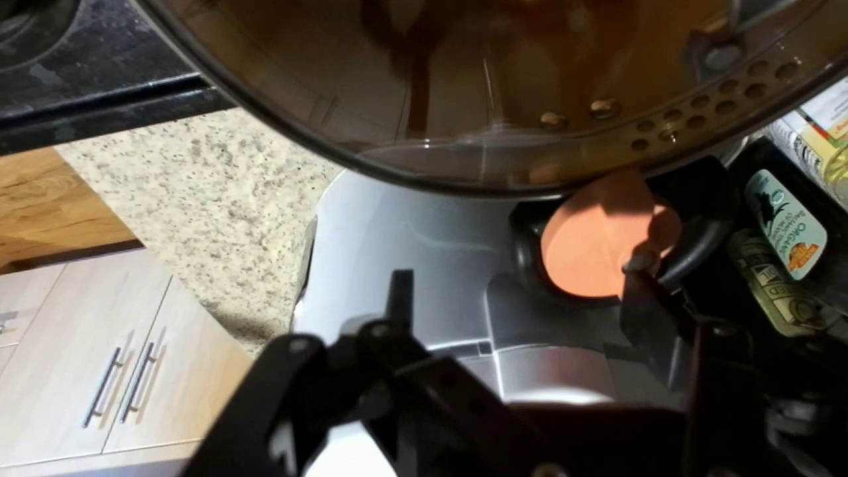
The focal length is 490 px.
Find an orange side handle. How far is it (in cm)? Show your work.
Pixel: (586, 254)
Opposite edges: (557, 288), (653, 195)
Size in pixels = √((653 − 557)² + (288 − 195)²) = 134 px
Physical size ≈ 5.0 cm
Distance from the camera = focal length × physical size / size in pixels = 490 × 5.0 / 134 = 18.3 cm
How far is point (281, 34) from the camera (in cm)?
13.6
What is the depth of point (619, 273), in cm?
18.2
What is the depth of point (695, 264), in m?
0.188
